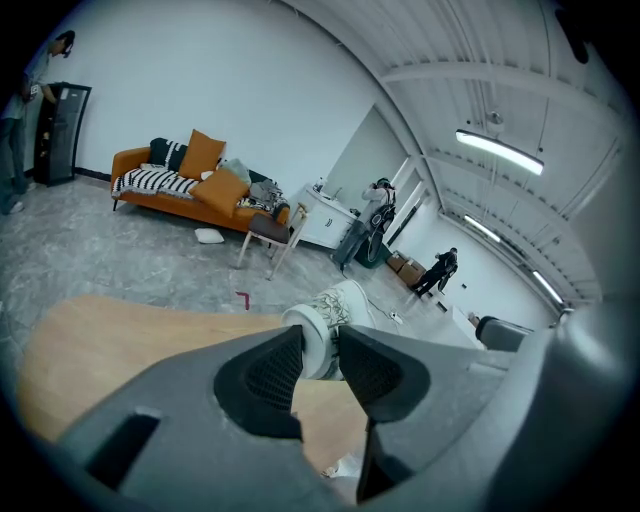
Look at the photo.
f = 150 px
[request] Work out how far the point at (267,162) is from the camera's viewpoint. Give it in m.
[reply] Around 1.7 meters
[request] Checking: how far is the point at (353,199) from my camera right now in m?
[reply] Around 2.7 meters
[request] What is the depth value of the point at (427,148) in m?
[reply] Around 2.4 meters
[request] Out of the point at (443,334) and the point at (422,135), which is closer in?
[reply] The point at (443,334)
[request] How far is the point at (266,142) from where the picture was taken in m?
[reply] Around 1.5 meters
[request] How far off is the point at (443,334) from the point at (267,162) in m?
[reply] Around 3.2 meters
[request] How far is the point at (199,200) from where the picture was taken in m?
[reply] Around 1.0 meters
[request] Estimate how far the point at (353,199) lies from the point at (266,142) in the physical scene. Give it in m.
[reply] Around 1.8 meters
